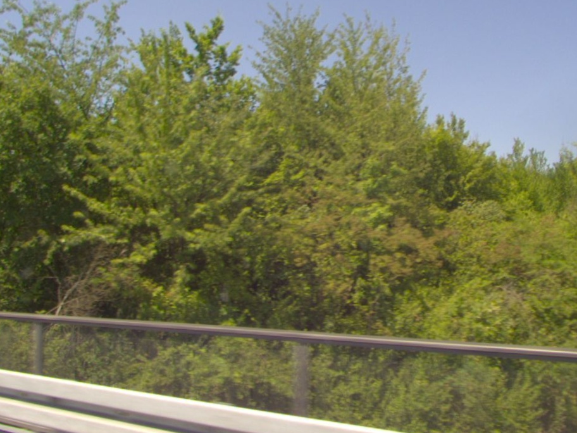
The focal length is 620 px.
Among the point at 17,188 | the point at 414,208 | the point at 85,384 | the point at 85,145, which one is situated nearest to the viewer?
the point at 85,384

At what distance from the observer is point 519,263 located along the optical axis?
23520 mm

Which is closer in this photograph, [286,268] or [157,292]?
[157,292]

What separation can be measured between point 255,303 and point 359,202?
14.3 feet

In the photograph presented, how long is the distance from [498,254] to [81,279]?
1432 centimetres

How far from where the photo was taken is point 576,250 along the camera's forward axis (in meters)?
24.7

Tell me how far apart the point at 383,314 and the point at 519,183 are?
20.2 metres

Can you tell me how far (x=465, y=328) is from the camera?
16.3 meters

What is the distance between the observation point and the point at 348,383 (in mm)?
16791

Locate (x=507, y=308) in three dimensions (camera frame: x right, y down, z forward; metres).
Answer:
(7.58, 3.05, 21.05)

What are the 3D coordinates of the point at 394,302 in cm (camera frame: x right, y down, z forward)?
(349, 271, 2019)

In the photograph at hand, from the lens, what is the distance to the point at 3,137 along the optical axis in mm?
16645

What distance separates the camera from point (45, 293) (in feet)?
57.8

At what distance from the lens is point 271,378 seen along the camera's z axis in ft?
44.1

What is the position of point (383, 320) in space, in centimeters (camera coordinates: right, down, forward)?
(315, 331, 2036)

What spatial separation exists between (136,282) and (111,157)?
3352mm

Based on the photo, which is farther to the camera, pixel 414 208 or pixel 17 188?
pixel 414 208

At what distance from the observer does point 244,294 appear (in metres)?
17.9

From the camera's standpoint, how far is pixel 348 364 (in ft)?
59.7

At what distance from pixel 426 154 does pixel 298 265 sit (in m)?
11.5

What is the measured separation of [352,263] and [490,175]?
11.9m

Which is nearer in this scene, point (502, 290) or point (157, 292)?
point (157, 292)

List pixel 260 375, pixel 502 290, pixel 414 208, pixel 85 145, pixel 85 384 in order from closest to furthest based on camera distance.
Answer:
pixel 260 375 < pixel 85 384 < pixel 85 145 < pixel 502 290 < pixel 414 208
